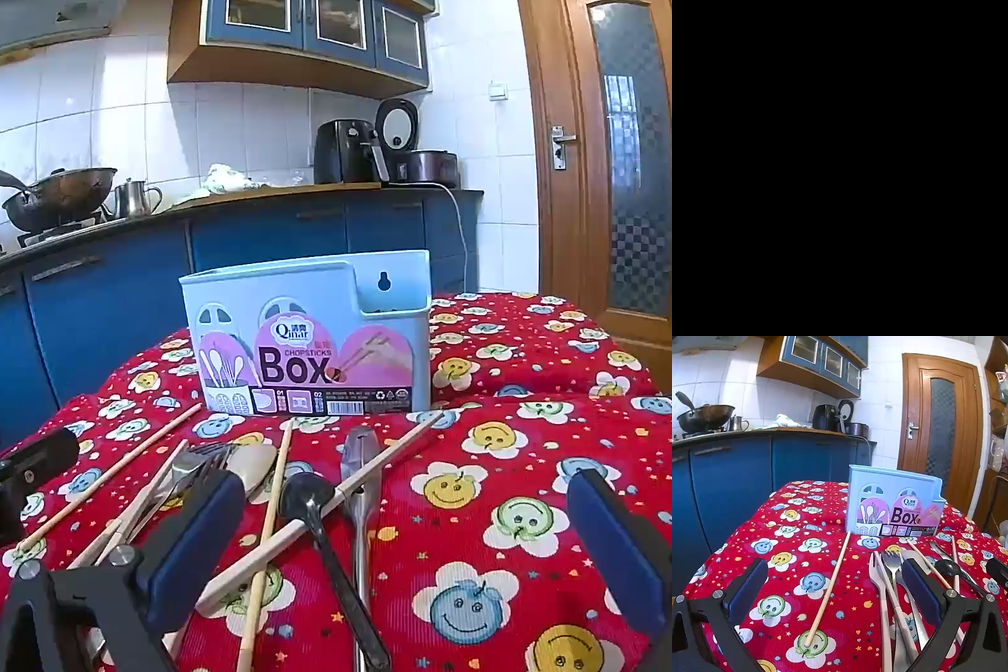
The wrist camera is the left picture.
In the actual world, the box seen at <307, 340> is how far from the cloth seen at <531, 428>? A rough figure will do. around 6 inches
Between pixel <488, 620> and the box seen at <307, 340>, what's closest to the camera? pixel <488, 620>
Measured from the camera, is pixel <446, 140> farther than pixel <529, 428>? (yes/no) yes
